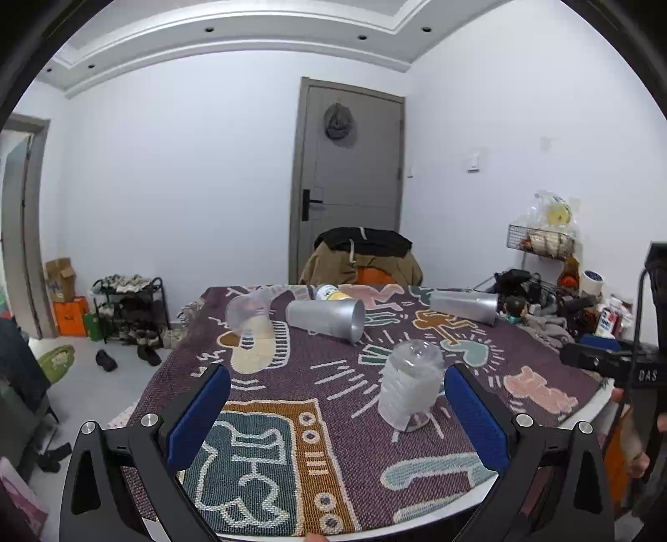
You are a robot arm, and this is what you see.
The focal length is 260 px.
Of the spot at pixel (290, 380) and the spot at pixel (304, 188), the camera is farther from the spot at pixel (304, 188).
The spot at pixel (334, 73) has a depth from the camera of 1.51 meters.
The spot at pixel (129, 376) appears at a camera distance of 1.19 meters.
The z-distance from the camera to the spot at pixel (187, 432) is 0.07 meters.
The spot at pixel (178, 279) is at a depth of 1.71 meters.
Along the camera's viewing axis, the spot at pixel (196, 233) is 1.65 meters out.
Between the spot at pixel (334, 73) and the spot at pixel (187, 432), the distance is 2.28 meters.
